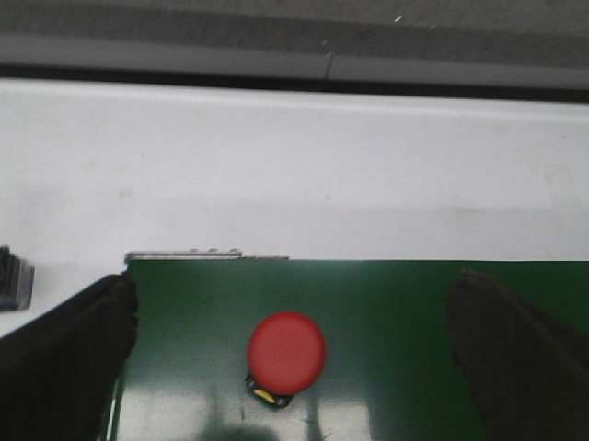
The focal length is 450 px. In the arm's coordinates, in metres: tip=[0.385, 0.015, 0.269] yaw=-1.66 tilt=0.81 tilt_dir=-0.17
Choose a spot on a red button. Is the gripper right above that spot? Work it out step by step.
Red button: at (287, 353)
Spot straight below the gripper: (264, 376)
Offset right in the image ≈ 0.011 m
Offset up in the image ≈ 0.012 m
Image right, in the arm's axes = (cos(yaw), sin(yaw)) = (cos(-1.66), sin(-1.66)) = (-0.089, -0.996)
Image up, in the arm's axes = (-sin(yaw), cos(yaw)) = (0.996, -0.089)
Move = offset right × image right + offset up × image up = 0.011 × (-0.089, -0.996) + 0.012 × (0.996, -0.089) = (0.011, -0.012) m
Target = tip + move = (0.385, 0.015) + (0.011, -0.012) = (0.396, 0.003) m
Distance to move = √(0.011² + (-0.012)²) = 0.016 m
Lined up (within 0.02 m)? 0.016 < 0.02, so yes
